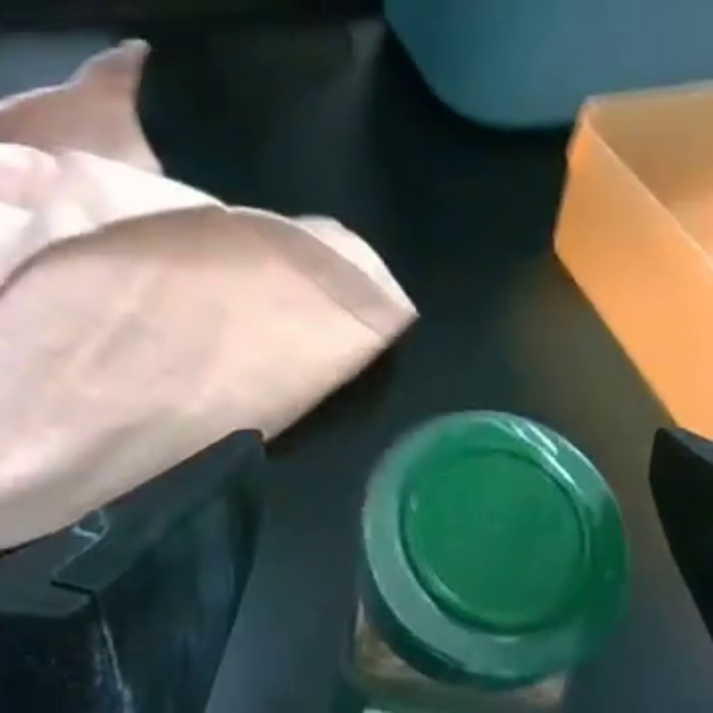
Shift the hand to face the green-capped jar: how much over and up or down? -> To face the green-capped jar head-on, the hand should translate 0.003 m right and 0.008 m down.
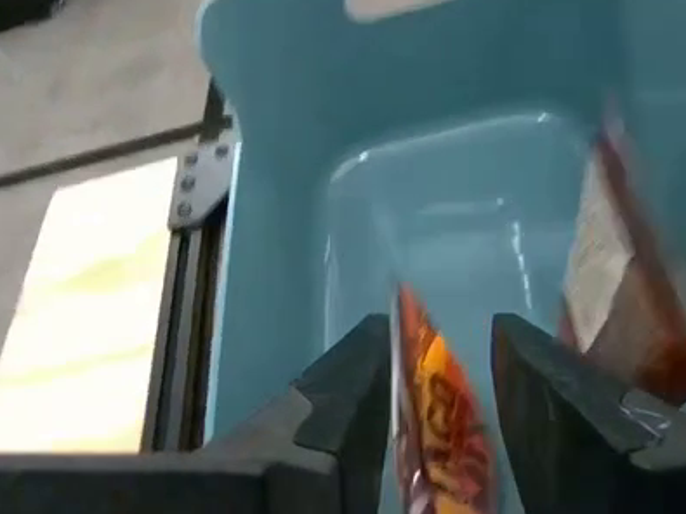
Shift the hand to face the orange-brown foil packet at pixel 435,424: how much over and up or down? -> To face the orange-brown foil packet at pixel 435,424 head-on, the hand should translate 0.000 m left and 0.028 m down.
